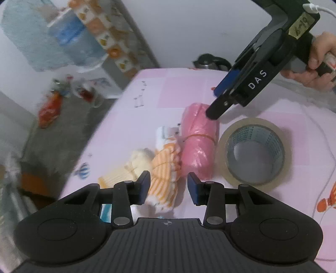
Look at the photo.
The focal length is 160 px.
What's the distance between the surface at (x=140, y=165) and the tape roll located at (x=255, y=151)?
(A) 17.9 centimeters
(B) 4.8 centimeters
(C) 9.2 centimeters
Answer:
(A) 17.9 centimeters
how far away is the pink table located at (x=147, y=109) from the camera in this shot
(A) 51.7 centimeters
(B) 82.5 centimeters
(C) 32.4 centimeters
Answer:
(C) 32.4 centimeters
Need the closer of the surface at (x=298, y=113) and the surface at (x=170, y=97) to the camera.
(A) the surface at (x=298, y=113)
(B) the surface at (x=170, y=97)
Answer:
(A) the surface at (x=298, y=113)
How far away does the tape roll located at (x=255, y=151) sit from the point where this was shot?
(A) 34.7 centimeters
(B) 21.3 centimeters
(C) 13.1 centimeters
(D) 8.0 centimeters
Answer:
(B) 21.3 centimeters
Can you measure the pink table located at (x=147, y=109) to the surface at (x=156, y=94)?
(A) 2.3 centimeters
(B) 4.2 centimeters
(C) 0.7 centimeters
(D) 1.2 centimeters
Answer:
(B) 4.2 centimeters
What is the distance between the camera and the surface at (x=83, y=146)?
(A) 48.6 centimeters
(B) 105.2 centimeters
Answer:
(B) 105.2 centimeters
